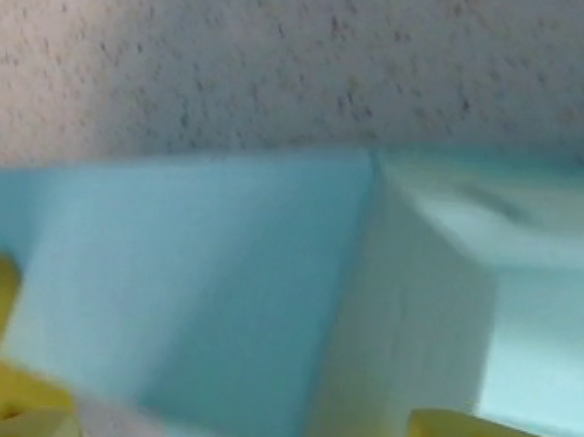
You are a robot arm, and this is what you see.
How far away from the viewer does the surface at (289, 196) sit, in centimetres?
9.4cm.
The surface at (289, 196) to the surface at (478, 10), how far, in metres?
0.116m.
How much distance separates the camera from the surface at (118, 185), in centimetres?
12.4cm.
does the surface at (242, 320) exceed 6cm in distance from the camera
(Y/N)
Y.
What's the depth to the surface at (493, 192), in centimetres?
18.9cm.
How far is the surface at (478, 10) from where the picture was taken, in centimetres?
18.7cm.
